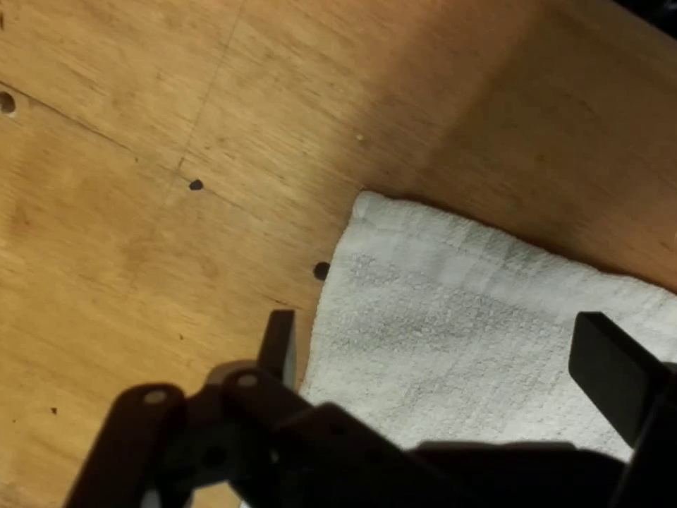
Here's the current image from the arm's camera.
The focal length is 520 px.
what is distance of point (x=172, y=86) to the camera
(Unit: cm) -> 22.5
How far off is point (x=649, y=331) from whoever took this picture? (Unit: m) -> 0.243
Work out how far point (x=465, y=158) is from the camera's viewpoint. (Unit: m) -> 0.222
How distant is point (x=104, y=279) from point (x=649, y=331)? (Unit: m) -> 0.266
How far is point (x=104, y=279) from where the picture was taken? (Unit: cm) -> 26.1
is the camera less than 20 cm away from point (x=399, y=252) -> No
